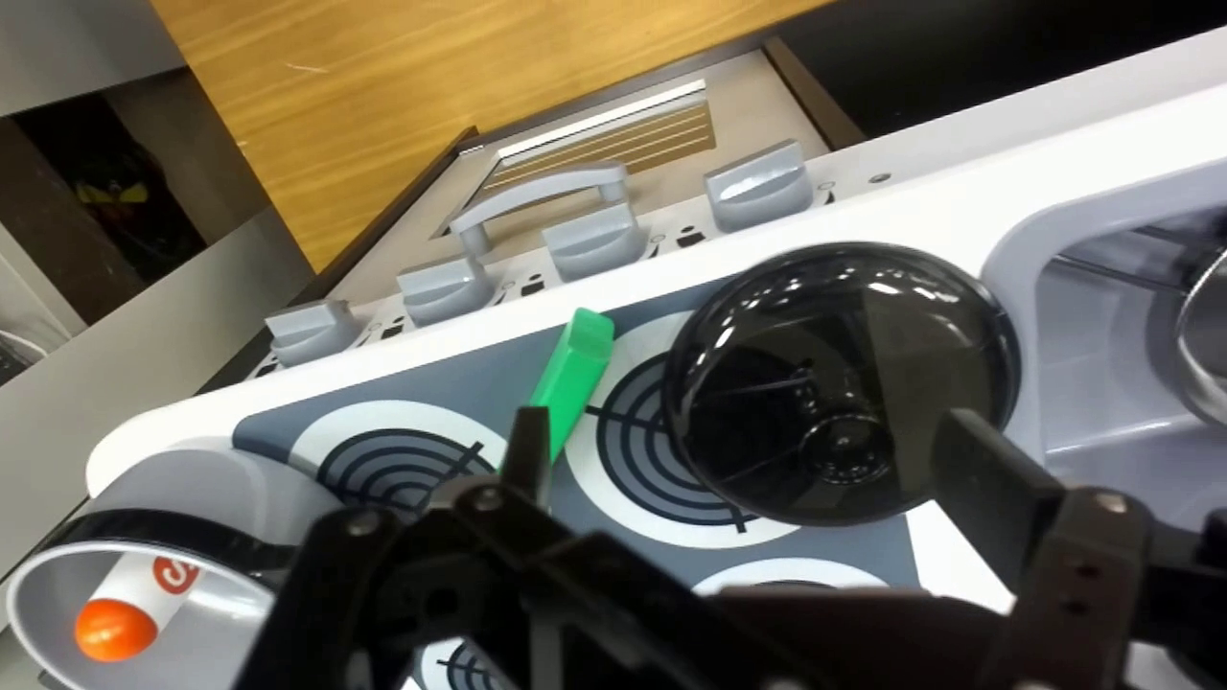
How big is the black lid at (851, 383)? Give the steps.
True span ≈ 11.9 cm
Edge pixels: (663, 383), (1018, 383)
Apparent span = 1018 - 663 = 355 px
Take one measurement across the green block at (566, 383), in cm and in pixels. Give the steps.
True span ≈ 1.7 cm
Edge pixels: (543, 372), (591, 395)
Apparent span = sqrt((591 - 543)^2 + (395 - 372)^2) = 53 px
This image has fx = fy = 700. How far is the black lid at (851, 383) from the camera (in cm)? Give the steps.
Distance = focal length * true span / apparent span = 700 * 11.9 / 355 = 23.5 cm
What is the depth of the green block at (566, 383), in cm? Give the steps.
Distance = focal length * true span / apparent span = 700 * 1.7 / 53 = 22.5 cm
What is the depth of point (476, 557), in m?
0.108
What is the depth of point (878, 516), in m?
0.276
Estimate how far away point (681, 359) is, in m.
0.245
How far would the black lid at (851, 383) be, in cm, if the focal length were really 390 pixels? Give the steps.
Distance = focal length * true span / apparent span = 390 * 11.9 / 355 = 13.1 cm
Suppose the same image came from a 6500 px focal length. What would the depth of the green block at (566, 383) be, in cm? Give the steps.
Distance = focal length * true span / apparent span = 6500 * 1.7 / 53 = 208.5 cm
